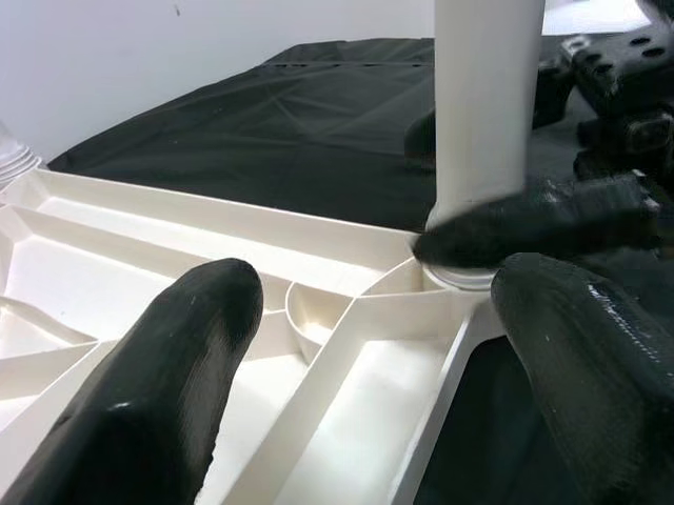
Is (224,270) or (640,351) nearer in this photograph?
(640,351)

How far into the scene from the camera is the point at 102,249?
32.9 cm

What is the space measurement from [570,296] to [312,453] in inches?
5.09

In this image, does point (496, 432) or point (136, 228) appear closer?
point (496, 432)

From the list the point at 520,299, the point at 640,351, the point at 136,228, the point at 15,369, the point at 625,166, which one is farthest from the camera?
the point at 136,228

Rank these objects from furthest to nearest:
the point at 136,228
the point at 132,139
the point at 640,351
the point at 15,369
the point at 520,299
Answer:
the point at 132,139
the point at 136,228
the point at 15,369
the point at 520,299
the point at 640,351

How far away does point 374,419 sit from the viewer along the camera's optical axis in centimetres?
17.2

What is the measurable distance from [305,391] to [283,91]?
1.792 feet

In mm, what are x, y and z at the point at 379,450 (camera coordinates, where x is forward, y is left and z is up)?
(161, -14, -77)

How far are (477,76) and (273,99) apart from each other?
0.493 m

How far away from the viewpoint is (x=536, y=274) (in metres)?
0.084

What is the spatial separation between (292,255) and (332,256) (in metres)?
0.030

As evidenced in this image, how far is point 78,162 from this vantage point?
0.491 meters

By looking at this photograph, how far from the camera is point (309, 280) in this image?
252 millimetres

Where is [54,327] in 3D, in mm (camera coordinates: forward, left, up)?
(273, 189, -51)

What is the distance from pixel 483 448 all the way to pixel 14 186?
0.476 meters

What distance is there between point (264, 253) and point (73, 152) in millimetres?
372

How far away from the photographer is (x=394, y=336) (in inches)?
7.84

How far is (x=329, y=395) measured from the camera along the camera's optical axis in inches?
7.11

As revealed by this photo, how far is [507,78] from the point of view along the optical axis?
15.2cm

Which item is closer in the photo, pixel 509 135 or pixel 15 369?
pixel 509 135

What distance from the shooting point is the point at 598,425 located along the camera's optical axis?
0.063m

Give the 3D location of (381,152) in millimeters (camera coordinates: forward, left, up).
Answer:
(410, -37, 94)
